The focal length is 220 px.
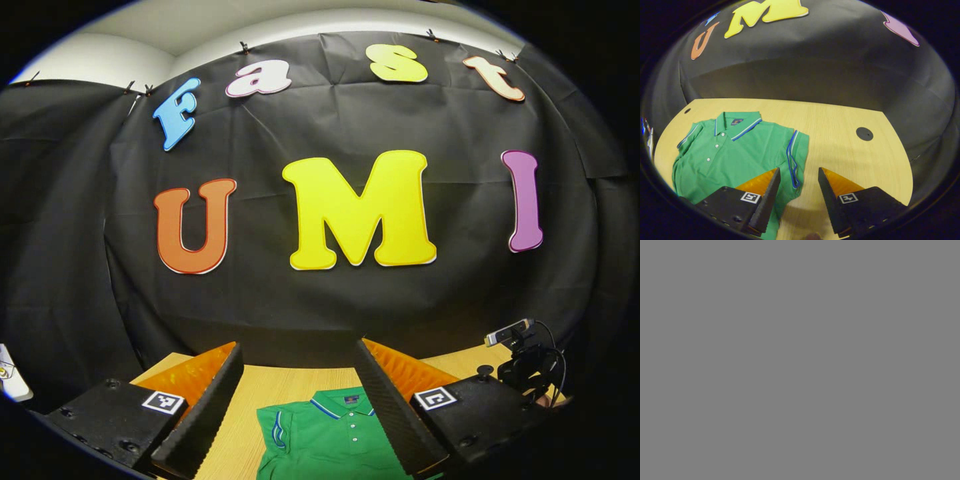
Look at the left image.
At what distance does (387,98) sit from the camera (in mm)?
421

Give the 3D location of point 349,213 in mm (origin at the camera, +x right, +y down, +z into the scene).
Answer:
(62, -63, 447)

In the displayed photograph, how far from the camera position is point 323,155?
1.488 feet

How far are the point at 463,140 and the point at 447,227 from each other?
0.883 feet

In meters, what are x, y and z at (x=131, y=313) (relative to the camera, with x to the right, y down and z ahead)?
(-0.641, 0.286, 0.473)

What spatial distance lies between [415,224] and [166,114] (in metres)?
0.84

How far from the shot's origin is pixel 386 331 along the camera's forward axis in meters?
0.46

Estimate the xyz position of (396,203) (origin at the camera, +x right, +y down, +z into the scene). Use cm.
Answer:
(16.6, -8.8, 43.2)

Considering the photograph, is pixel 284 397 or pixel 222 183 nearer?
pixel 284 397

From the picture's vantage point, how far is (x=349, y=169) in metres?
0.45

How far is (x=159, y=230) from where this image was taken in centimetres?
48.1

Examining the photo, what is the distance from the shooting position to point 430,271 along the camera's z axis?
1.425 ft

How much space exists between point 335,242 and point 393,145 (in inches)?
11.31

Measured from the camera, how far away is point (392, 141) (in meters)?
0.43

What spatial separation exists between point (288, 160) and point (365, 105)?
263 mm

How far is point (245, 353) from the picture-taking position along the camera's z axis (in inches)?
19.13

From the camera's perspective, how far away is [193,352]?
1.641 feet

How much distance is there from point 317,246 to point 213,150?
15.95 inches

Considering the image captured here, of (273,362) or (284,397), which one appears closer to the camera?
(284,397)

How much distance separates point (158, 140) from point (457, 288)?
99.5cm
